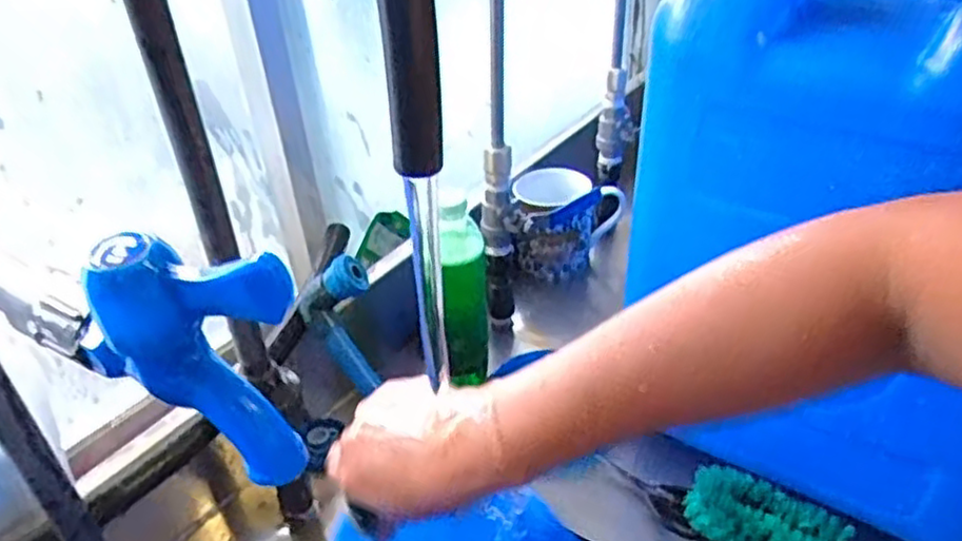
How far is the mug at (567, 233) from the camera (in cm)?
87.2
